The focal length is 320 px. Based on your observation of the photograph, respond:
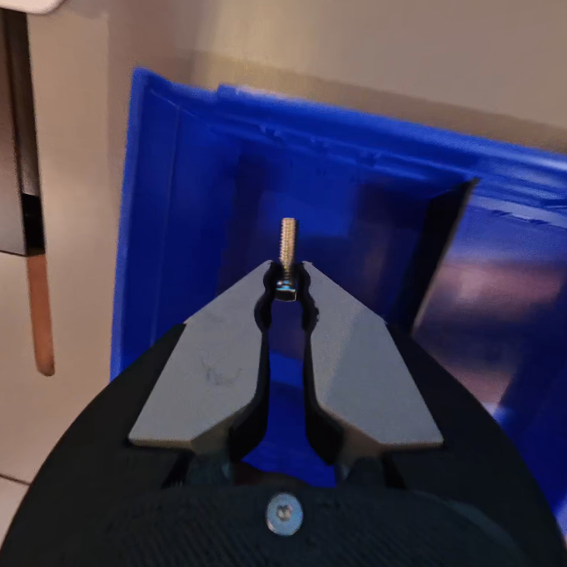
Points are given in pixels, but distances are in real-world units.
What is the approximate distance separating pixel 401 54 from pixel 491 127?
70 mm

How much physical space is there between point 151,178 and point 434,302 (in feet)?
0.647

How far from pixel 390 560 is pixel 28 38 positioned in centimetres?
34.7

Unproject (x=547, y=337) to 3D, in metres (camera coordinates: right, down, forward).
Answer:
(0.186, 0.038, 0.218)

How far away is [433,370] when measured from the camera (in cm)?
7.9

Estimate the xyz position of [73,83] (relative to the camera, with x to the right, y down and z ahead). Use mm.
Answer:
(-150, -142, 234)

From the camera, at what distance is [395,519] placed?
48mm

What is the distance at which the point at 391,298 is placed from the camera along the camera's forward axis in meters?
0.232

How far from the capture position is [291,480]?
20.9 cm

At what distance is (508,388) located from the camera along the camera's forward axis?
0.763 feet

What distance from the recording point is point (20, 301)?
295 mm

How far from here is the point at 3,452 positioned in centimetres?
35.3

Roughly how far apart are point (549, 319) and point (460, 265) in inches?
2.83

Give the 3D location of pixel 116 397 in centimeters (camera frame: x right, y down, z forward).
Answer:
(-3.8, 2.6, 7.2)

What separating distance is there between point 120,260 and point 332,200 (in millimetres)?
140

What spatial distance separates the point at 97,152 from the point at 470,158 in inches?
9.85

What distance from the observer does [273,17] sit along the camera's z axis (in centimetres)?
20.2

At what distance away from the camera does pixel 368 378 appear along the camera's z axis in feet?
0.252
